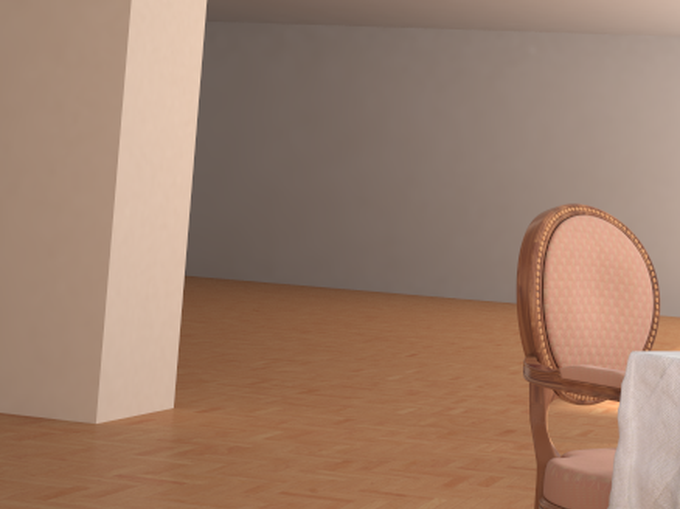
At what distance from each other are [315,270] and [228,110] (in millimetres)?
2885

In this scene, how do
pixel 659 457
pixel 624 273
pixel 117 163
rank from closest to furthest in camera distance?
pixel 659 457 → pixel 624 273 → pixel 117 163

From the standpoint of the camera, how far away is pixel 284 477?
4.72m

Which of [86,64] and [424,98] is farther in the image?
[424,98]

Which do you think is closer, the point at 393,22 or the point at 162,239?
the point at 162,239

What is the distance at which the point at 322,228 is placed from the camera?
2110 cm

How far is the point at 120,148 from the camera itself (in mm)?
5682

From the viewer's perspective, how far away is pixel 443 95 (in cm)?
2045

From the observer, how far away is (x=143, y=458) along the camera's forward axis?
493 cm

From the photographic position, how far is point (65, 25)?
18.9ft

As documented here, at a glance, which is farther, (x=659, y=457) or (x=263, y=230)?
(x=263, y=230)

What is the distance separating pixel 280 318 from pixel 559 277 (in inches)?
406

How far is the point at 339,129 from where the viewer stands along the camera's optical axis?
21.0 metres

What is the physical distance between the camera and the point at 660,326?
16205mm

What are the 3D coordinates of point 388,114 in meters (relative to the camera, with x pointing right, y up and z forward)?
(0.74, 2.12, 20.74)

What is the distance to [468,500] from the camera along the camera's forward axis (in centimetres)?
448

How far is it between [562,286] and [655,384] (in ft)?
2.00

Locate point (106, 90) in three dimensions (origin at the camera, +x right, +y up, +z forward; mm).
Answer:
(-941, 667, 5696)

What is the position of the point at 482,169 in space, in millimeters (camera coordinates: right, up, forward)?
(2095, 1249, 20212)

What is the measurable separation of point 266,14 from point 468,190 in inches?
157

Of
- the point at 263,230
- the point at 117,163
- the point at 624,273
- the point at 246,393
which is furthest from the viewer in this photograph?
the point at 263,230

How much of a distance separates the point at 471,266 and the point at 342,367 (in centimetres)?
1173

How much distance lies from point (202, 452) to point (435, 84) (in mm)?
15819
